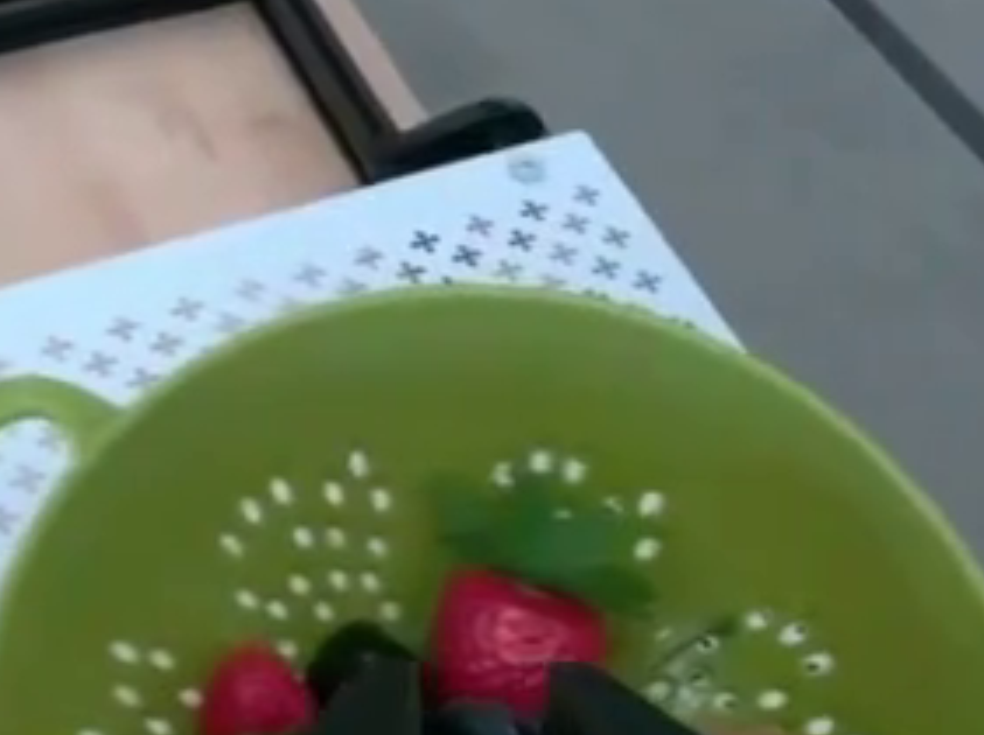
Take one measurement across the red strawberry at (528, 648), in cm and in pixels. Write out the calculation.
Real span ≈ 3.0 cm
Opposite edges: (431, 627), (596, 663)
Span in pixels = √((596 - 431)² + (663 - 627)²) = 169 px
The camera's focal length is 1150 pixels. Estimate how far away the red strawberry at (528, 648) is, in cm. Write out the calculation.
Distance from the camera = focal length · real span / span in pixels = 1150 · 3.0 / 169 = 20.4 cm
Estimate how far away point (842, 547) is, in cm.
18.8
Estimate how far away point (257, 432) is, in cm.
19.5
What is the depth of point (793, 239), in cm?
159.2
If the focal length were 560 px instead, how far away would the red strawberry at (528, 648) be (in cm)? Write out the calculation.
Distance from the camera = focal length · real span / span in pixels = 560 · 3.0 / 169 = 9.9 cm
